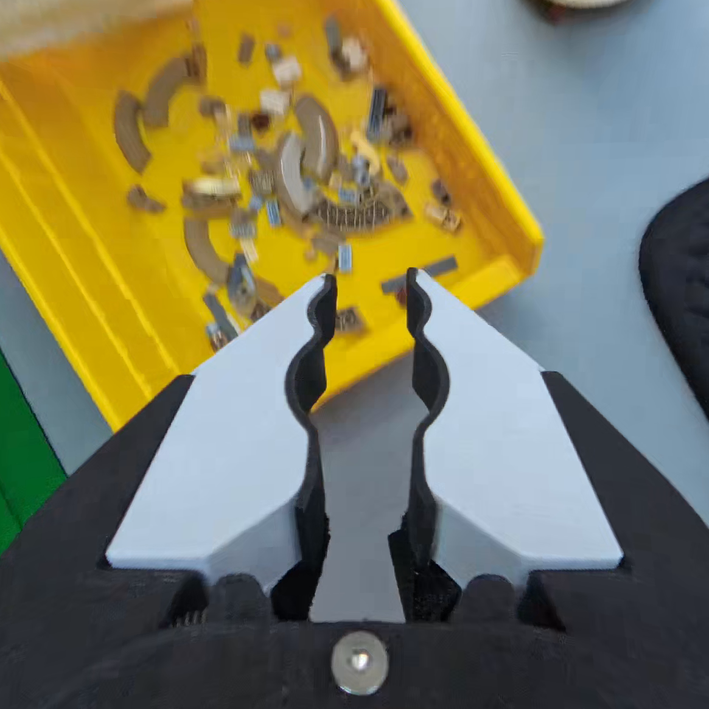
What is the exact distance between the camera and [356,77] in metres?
0.283

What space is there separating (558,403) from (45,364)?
0.384 m

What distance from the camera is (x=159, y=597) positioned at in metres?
0.063

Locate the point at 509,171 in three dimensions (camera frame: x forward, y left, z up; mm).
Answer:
(274, -91, 108)

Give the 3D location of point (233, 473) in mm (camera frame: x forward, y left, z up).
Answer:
(77, 18, -18)

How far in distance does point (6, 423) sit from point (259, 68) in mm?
292

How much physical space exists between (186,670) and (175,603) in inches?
0.44

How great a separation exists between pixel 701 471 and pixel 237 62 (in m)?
0.371

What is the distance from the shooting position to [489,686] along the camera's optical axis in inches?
1.98

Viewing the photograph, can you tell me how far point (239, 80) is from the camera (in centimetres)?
30.1

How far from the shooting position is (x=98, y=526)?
71 mm

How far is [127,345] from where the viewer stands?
10.68 inches

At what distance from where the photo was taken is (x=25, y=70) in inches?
12.17

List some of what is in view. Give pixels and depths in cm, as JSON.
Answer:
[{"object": "yellow parts tray", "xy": [479, 179], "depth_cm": 20.3}]

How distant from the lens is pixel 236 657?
0.054 metres
